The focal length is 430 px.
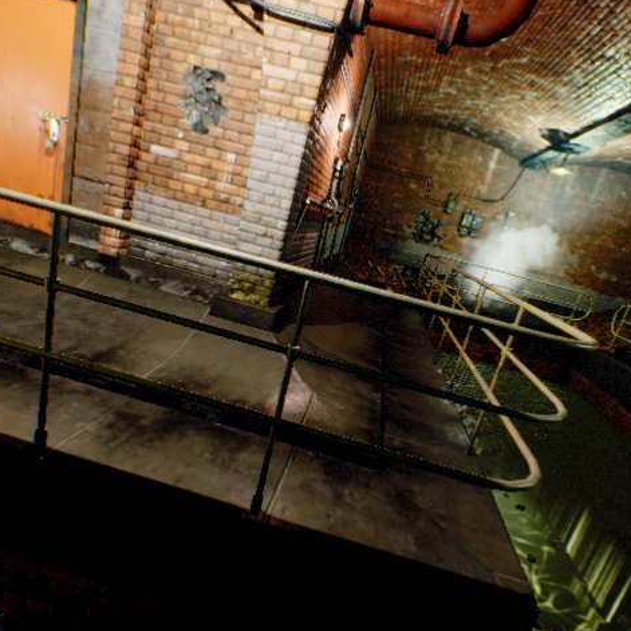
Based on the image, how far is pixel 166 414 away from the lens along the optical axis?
300 cm

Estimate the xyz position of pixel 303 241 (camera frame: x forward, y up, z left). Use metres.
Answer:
(6.18, 1.03, 0.16)

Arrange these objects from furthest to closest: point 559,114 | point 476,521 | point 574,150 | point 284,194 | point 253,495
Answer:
1. point 574,150
2. point 559,114
3. point 284,194
4. point 476,521
5. point 253,495

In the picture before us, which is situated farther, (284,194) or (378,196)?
(378,196)

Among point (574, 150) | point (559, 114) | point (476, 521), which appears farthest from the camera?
point (574, 150)

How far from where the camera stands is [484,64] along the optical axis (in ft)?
25.8

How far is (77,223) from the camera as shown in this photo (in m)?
4.42

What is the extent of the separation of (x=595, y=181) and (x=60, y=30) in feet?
44.4

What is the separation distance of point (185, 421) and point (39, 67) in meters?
3.69

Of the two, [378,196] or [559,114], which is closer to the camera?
[559,114]

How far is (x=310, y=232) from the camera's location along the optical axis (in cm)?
653

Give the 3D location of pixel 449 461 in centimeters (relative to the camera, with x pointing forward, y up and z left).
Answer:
(329, -116, -106)

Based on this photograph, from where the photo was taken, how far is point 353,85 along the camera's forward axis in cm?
682

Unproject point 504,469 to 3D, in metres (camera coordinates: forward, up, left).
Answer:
(12.27, -4.56, -5.58)

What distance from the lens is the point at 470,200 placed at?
13173 mm

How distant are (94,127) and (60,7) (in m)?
1.03

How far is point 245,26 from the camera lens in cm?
391

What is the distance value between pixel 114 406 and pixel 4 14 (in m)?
3.89

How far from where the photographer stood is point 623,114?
281 inches

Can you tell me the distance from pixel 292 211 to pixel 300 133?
2.19ft

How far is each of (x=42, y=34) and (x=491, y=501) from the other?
5.51 meters

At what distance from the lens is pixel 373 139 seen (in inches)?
522

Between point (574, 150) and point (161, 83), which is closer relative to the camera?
point (161, 83)
